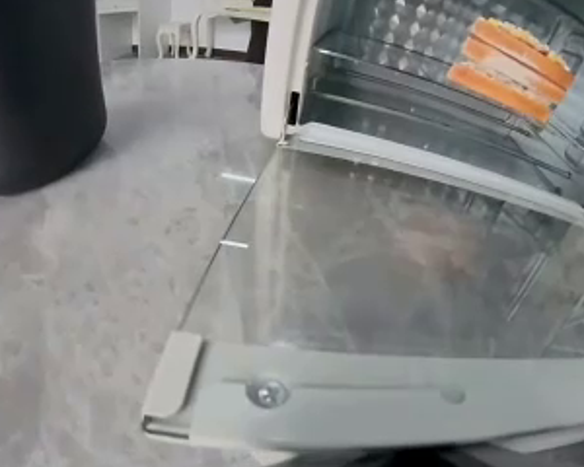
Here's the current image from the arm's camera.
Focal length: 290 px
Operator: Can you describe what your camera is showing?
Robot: A small white oven stands with its glass door open on a grey surface, with an orange and pale item inside and a dark rounded object off to the left.
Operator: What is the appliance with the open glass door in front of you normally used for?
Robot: Baking or heating food
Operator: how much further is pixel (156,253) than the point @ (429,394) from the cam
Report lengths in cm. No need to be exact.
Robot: 9
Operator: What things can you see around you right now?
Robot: Open toaster oven, glass door, wire rack, orange-and-white food-like item, black object, grey surface, white furniture
